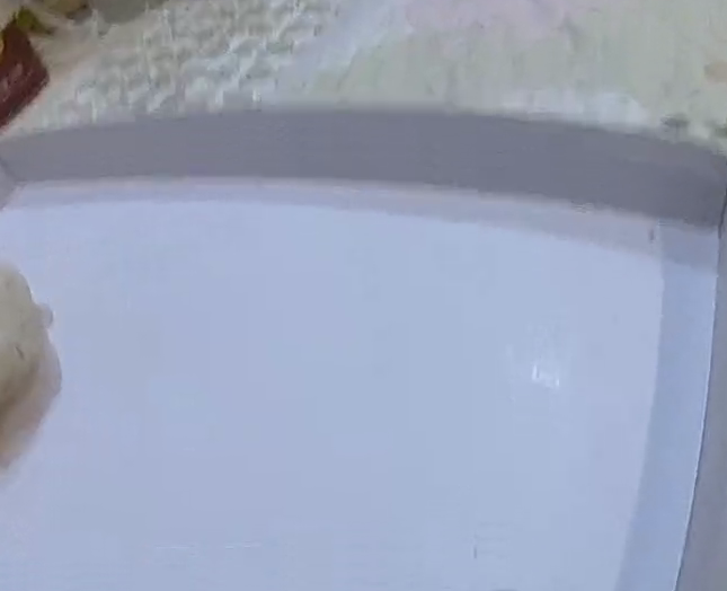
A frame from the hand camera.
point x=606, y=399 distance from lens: 0.173 m
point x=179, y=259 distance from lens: 0.251 m
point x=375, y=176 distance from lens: 0.251 m
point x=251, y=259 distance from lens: 0.240 m
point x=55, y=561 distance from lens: 0.175 m
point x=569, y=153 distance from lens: 0.214 m
